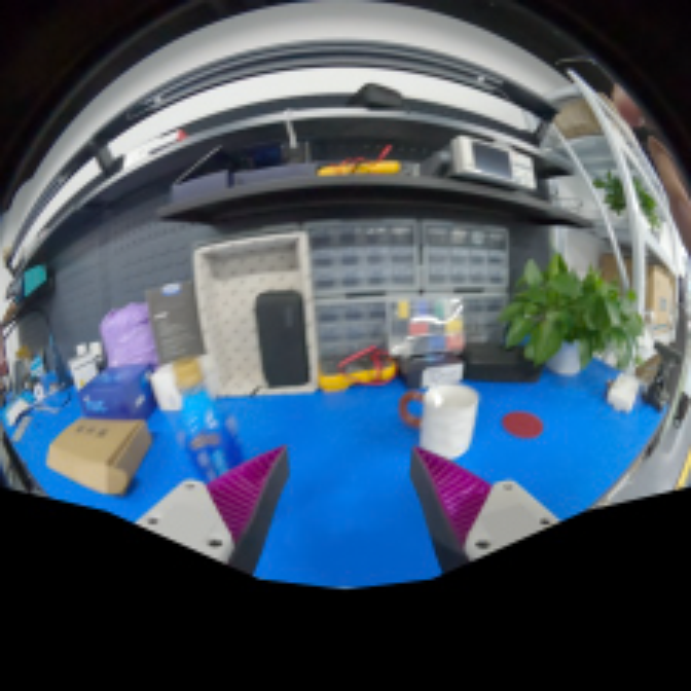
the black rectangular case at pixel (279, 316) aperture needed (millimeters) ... 103
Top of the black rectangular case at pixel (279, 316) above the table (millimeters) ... 217
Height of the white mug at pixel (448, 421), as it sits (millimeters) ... 98
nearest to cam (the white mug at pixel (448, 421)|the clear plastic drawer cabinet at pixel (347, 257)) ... white mug
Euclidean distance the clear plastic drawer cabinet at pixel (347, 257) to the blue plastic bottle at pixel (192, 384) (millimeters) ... 488
